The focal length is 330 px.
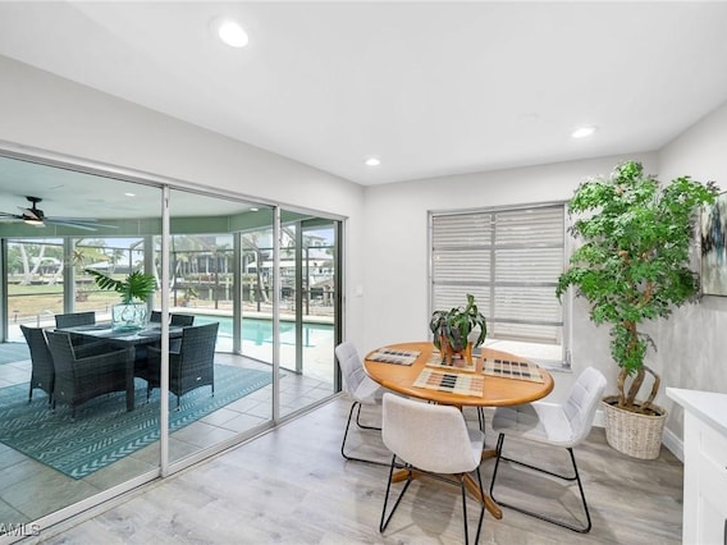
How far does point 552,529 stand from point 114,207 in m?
3.41

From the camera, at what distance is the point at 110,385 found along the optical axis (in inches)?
90.1

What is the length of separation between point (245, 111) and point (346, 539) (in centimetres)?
275

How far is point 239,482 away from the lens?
233 cm

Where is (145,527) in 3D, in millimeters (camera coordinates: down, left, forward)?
(1475, 1261, 1906)

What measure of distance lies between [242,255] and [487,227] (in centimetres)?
268

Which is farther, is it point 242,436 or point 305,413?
point 305,413

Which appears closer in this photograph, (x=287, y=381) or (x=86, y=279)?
(x=86, y=279)

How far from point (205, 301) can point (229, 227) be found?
700 millimetres

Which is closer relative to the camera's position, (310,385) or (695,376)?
(695,376)

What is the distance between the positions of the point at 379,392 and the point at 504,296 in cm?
191

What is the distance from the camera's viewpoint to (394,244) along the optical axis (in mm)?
4214

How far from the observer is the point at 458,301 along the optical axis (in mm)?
3982

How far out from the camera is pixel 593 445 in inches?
113

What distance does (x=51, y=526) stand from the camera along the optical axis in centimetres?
189

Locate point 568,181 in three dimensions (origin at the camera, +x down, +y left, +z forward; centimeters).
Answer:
(-92, -206, 334)

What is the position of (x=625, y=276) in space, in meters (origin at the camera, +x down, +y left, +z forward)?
(0.03, -2.05, 2.62)

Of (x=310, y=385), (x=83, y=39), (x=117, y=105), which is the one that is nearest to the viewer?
(x=83, y=39)

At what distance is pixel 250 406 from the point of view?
3296mm

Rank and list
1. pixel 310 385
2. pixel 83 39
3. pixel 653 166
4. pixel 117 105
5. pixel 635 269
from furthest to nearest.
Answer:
pixel 310 385 → pixel 653 166 → pixel 635 269 → pixel 117 105 → pixel 83 39

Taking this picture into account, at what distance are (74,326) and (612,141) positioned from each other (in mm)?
4297

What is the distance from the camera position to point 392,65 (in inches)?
70.5

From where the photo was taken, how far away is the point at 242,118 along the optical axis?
2407 millimetres
